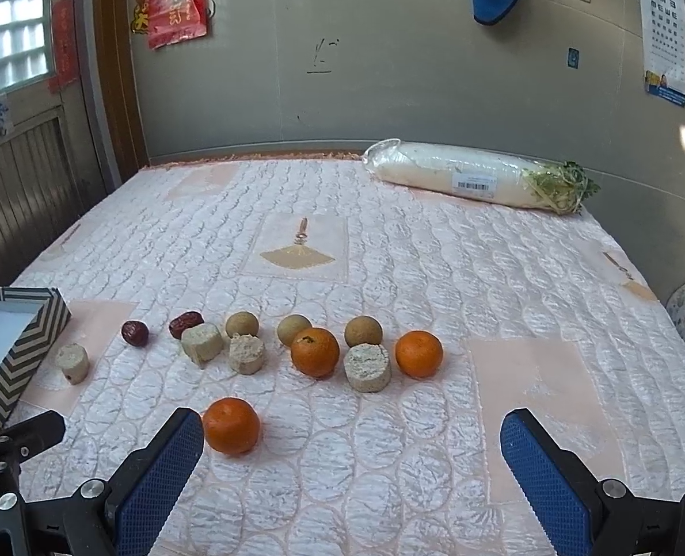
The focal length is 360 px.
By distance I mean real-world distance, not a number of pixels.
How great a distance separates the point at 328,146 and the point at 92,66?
606 mm

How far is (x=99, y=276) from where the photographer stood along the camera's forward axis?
340mm

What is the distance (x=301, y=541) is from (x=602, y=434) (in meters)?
0.205

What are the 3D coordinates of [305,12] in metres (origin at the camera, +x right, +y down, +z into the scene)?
(-0.078, -0.566, 0.593)

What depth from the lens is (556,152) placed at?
27.45 inches

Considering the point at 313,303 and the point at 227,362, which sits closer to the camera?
the point at 227,362

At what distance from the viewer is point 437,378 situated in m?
0.231

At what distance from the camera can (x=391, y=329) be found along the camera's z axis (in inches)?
10.67

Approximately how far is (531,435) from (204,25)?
2.873 ft

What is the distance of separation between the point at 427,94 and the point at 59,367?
774 millimetres

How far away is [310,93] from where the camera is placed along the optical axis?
0.703 metres

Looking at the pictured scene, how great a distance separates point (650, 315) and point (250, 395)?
390 millimetres

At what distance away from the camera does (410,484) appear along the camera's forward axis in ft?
0.556

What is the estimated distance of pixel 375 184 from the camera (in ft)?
1.677

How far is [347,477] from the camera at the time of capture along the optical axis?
17.6 centimetres

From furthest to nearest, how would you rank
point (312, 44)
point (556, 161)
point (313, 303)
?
point (556, 161)
point (312, 44)
point (313, 303)

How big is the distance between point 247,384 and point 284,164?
1.517 feet

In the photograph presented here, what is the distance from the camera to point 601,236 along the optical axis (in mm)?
395

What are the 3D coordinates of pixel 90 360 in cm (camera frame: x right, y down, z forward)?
(-21.7, 6.5, 24.2)

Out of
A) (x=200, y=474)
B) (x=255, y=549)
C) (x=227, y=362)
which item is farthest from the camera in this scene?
(x=227, y=362)

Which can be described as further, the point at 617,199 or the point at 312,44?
the point at 617,199

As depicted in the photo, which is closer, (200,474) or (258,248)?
(200,474)

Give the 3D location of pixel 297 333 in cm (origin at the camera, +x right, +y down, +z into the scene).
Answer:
(-3.2, 3.9, 24.8)
